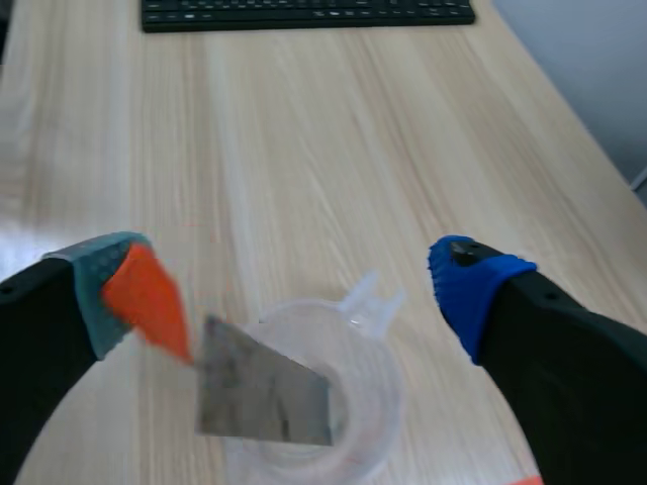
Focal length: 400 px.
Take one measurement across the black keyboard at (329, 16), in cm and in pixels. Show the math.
True size ≈ 40.6 cm
Endpoints: (142, 16), (474, 16)
Apparent size = 474 - 142 = 332 px
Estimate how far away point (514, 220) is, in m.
0.364
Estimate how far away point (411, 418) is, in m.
0.271
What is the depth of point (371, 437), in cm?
26.3
